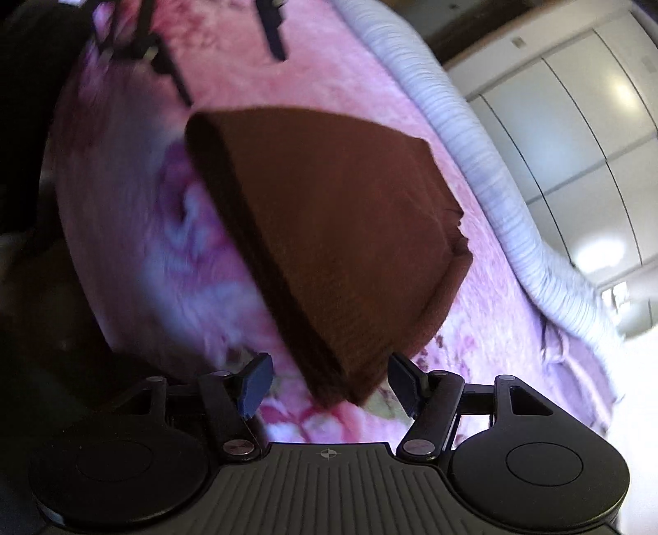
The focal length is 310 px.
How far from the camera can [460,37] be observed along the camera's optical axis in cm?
160.4

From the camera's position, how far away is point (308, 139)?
0.26m

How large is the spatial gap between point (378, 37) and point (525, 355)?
1.00m

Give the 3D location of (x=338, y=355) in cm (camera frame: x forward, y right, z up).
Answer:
(19.5, 0.5, -4.6)

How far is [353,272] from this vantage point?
241 millimetres

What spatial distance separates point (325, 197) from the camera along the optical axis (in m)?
0.25

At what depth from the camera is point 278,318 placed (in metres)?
0.19

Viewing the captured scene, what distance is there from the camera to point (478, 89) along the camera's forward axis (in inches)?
56.55

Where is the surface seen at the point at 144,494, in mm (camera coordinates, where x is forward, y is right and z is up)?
(37, -33, -38)

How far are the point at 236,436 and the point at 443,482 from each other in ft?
0.15

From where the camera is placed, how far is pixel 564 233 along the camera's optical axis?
4.771ft

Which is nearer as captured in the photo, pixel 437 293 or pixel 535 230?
pixel 437 293

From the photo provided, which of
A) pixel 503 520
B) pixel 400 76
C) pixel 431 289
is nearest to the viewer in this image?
pixel 503 520

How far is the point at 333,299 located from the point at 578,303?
92.6cm

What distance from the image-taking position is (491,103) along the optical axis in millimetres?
1442

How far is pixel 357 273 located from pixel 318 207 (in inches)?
2.41

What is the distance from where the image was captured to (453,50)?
167.5cm

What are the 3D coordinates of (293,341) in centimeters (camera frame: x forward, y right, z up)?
(19.0, -2.3, -3.7)

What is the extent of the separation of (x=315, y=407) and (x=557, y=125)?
199.9cm

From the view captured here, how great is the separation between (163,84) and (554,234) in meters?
2.01

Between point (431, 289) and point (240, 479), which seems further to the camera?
point (431, 289)

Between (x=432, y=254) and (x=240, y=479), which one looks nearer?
(x=240, y=479)

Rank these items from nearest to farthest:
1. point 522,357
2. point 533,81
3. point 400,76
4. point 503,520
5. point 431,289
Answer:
point 503,520 < point 431,289 < point 522,357 < point 400,76 < point 533,81
